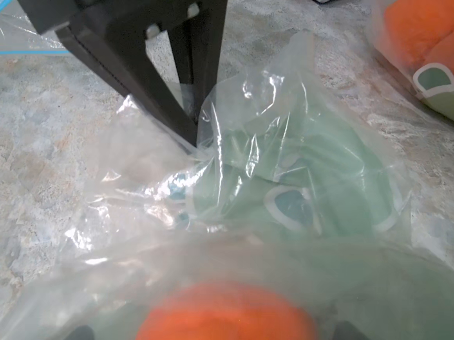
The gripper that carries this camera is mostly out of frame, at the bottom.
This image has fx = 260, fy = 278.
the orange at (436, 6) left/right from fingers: 18.5 centimetres right
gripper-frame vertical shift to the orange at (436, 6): 11.5 centimetres up
